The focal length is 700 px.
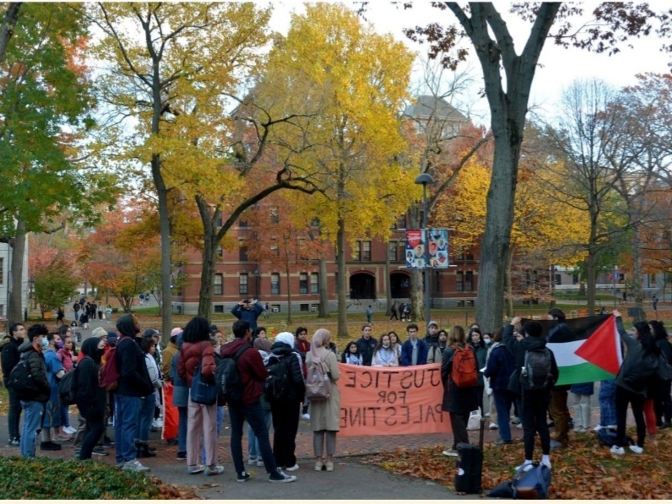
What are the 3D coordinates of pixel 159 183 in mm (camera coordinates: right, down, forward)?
(-6612, -2569, 26336)

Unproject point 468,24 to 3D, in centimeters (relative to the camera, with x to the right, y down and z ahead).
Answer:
(237, -405, 1252)

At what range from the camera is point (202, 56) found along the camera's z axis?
84.7ft

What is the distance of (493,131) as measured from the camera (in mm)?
12588

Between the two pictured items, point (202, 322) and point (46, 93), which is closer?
point (202, 322)

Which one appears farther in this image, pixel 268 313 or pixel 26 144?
pixel 268 313

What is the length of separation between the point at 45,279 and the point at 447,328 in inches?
1084

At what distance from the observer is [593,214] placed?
1112 inches

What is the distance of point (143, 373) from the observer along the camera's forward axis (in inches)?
369

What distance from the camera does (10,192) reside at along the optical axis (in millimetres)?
23352

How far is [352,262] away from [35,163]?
47354 millimetres

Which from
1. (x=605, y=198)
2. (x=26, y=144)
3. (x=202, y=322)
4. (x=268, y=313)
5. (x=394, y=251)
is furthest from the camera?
(x=394, y=251)

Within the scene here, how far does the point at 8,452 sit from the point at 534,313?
4985 centimetres

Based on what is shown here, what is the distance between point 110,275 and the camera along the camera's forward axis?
5281cm

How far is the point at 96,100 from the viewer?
2506cm

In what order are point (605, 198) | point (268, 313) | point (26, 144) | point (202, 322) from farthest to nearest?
1. point (268, 313)
2. point (605, 198)
3. point (26, 144)
4. point (202, 322)

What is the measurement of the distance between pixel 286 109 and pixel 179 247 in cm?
1948

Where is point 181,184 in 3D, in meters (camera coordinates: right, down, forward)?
(-5.40, -2.35, 24.43)

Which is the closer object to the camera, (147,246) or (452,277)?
(147,246)

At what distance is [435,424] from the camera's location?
11.7m

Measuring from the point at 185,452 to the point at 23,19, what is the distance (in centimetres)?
1755

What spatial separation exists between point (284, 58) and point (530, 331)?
69.3 feet

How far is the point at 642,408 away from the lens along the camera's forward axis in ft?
32.6
